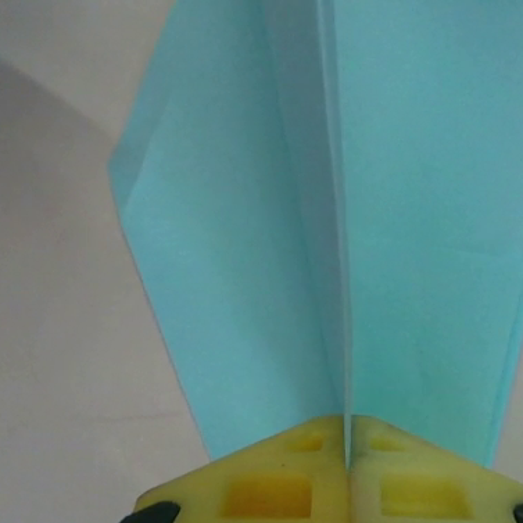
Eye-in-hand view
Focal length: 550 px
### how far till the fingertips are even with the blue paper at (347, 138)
4 cm

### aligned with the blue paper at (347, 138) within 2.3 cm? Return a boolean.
false

